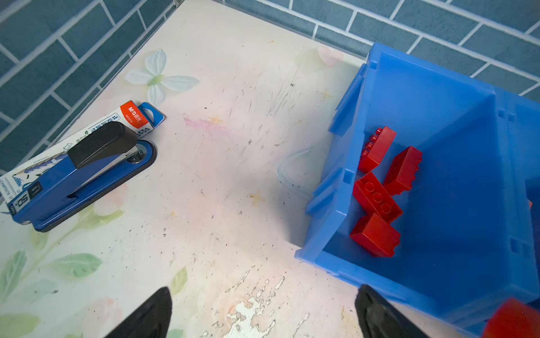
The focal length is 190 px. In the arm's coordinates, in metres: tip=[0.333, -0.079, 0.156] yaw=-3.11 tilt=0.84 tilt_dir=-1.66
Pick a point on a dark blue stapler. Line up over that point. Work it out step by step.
Dark blue stapler: at (109, 156)
Spot straight below the gripper: (249, 270)
Offset right in the image ≈ -0.168 m
Offset up in the image ≈ 0.119 m
Image right, in the arm's axes = (cos(yaw), sin(yaw)) = (cos(-3.11), sin(-3.11)) = (-1.000, -0.032)
Image up, in the arm's axes = (-sin(yaw), cos(yaw)) = (0.032, -1.000)
Move = offset right · image right + offset up · image up = -0.168 · (-1.000, -0.032) + 0.119 · (0.032, -1.000) = (0.172, -0.114) m
New position = tip + move = (0.333, -0.079) + (0.172, -0.114) = (0.505, -0.193) m
Length of the move = √(0.172² + (-0.114)²) = 0.206 m
Already lined up (within 0.02 m)? 0.206 ≥ 0.02, so no
